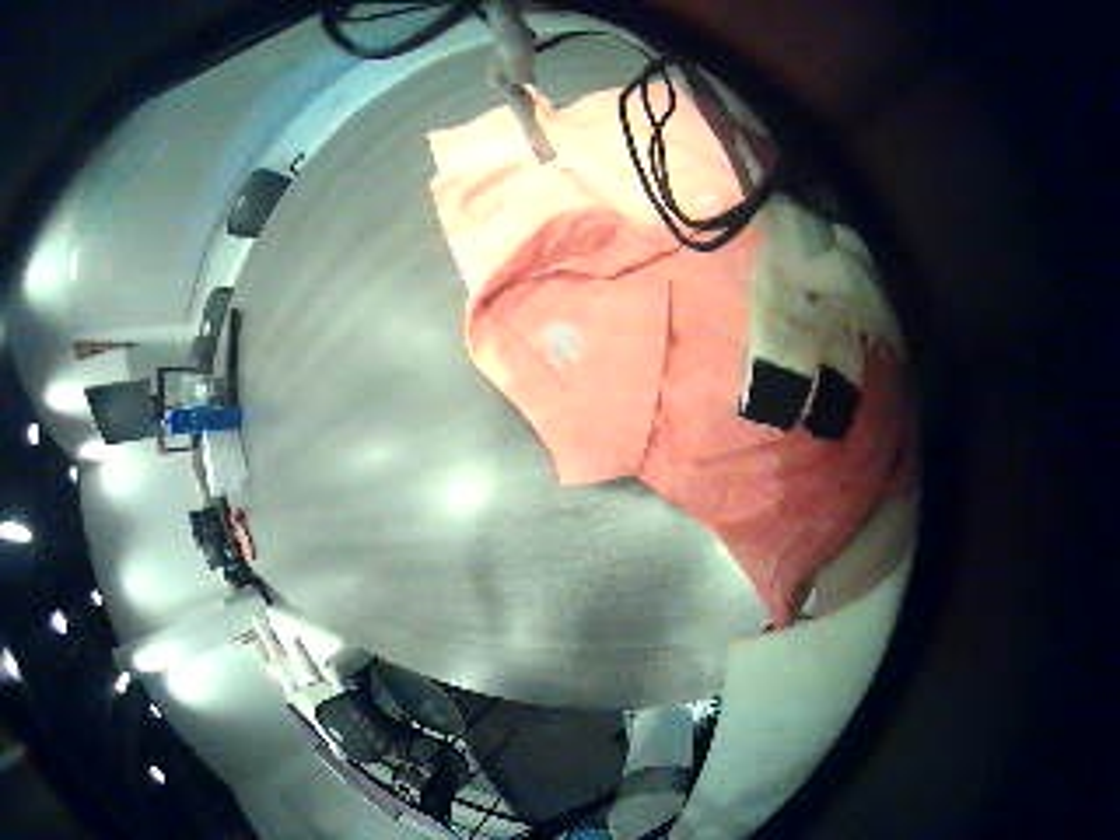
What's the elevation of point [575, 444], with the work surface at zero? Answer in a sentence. Its height is 2.0 cm.
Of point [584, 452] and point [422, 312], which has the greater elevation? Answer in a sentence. Point [584, 452] is higher.
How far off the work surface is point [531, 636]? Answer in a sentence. Its height is 0.0 cm.
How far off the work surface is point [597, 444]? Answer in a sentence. Its height is 1.9 cm.
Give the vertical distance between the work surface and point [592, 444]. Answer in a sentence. Its height is 1.9 cm.
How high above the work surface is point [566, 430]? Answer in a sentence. It's 2.0 cm up.
